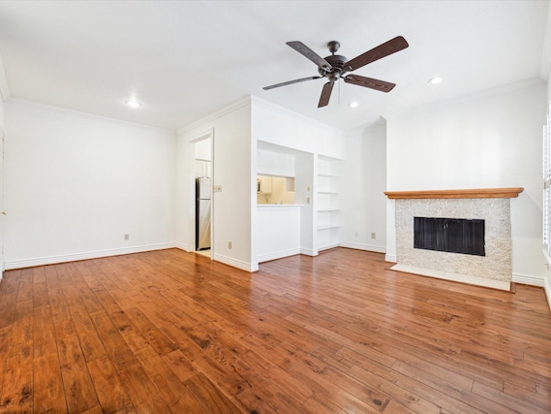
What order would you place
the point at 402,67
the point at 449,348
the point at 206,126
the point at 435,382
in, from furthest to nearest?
the point at 206,126, the point at 402,67, the point at 449,348, the point at 435,382

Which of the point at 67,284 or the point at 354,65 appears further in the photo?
the point at 67,284

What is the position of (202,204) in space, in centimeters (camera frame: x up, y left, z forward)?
(6, 157, 571)

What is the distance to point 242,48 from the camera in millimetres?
2670

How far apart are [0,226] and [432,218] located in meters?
6.27

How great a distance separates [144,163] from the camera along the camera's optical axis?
18.0ft

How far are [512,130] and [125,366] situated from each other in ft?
16.1

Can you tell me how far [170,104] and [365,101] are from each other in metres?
3.08

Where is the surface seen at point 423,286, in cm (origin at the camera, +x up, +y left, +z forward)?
(-101, -189, 324)

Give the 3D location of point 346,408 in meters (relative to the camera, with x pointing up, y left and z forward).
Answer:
(-1.06, -0.37, 1.35)

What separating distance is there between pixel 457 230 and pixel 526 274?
0.92m

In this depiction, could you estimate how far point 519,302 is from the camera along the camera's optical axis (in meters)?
2.67

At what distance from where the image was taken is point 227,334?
212 centimetres

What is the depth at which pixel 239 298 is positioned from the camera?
292 cm

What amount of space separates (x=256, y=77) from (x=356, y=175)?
10.8 feet

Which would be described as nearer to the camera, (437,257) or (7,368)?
(7,368)

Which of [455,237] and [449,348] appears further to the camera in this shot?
[455,237]

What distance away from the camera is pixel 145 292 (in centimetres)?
314

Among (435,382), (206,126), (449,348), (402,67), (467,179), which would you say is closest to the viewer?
(435,382)

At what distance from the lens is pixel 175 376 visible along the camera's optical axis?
1632mm

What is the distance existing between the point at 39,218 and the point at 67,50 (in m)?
2.94

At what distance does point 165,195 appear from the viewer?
5.78 m

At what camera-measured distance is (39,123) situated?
4343 mm
